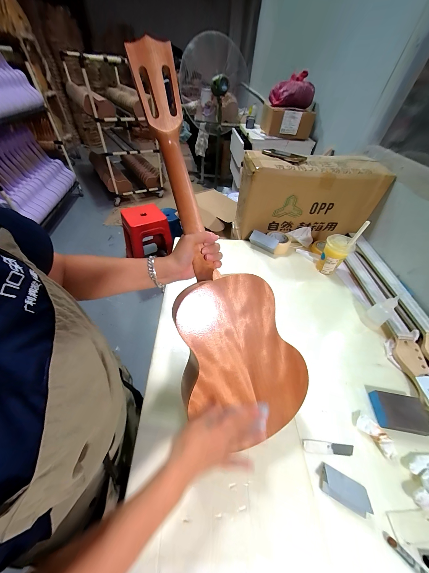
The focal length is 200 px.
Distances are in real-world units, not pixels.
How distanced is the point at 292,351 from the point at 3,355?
376 millimetres

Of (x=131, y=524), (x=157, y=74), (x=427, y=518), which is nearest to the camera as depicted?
(x=131, y=524)

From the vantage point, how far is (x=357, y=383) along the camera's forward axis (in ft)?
1.611

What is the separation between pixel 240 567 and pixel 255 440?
0.521ft

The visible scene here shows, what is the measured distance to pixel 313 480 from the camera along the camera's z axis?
0.368 m

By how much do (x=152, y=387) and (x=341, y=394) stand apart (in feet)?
1.437

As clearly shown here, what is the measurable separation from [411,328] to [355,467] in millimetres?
413

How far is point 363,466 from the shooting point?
0.385 metres

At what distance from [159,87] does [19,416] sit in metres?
0.433

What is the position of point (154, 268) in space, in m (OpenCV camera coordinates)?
(-0.106, -0.031, 0.355)

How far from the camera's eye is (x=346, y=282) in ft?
2.383

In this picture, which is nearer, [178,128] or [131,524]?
[131,524]

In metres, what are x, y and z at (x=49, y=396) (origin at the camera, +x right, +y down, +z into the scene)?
(-0.137, 0.091, 0.167)

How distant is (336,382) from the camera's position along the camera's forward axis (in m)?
0.487

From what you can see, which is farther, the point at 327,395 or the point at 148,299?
the point at 148,299

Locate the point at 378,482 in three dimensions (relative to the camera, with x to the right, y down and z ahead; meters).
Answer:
(0.303, 0.361, 0.372)

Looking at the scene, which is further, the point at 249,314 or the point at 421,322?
the point at 421,322

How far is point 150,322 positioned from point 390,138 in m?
1.623

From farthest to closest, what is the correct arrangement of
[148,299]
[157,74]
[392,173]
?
[148,299] > [392,173] > [157,74]

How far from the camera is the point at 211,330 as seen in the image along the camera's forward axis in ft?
1.058

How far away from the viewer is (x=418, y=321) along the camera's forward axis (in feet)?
1.875

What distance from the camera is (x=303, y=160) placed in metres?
0.700

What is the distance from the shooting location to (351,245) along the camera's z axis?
0.659m
